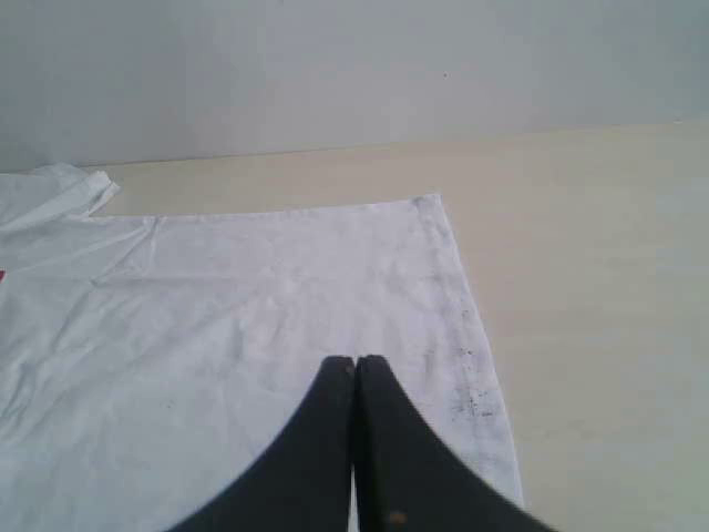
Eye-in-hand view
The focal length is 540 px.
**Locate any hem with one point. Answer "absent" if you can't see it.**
x=471, y=367

